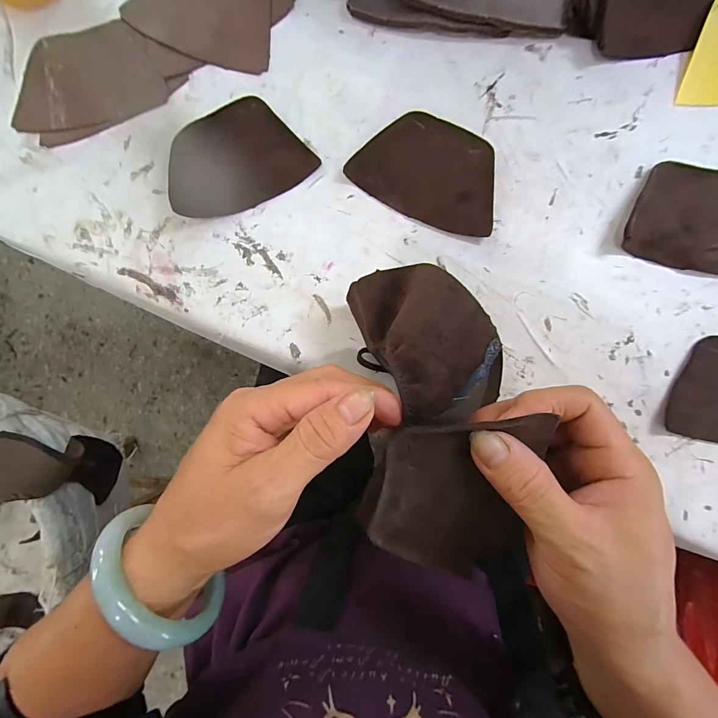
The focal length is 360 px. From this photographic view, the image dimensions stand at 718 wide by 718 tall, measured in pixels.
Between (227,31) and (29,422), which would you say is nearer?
(227,31)

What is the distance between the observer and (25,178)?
27.1cm

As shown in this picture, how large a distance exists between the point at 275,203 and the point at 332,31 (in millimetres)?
139

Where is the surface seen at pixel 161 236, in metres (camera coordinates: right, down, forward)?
(-0.148, -0.092, 0.267)

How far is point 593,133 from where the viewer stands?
261mm

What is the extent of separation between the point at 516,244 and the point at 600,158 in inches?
3.45

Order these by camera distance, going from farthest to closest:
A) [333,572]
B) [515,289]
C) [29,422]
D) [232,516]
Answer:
[29,422]
[333,572]
[515,289]
[232,516]

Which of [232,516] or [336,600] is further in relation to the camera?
[336,600]

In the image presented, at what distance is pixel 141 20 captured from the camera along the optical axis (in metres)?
0.28

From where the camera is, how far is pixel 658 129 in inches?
10.17

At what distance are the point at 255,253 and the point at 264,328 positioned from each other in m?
0.06

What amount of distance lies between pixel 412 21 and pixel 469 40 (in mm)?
45

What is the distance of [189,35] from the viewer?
271mm

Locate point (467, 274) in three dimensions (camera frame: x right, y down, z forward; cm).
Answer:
(7.8, -6.1, 25.8)

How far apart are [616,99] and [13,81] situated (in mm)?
459

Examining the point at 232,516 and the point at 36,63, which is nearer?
the point at 232,516

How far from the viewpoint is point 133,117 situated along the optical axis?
0.27 metres

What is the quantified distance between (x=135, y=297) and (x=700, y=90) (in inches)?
17.25

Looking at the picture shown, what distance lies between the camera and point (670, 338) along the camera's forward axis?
9.89 inches

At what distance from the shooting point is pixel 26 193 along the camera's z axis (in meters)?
0.27

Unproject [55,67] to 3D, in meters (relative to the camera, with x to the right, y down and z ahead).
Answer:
(-0.233, -0.223, 0.273)

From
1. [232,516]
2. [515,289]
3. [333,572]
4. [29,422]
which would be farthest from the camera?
[29,422]

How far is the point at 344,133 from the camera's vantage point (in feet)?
0.87
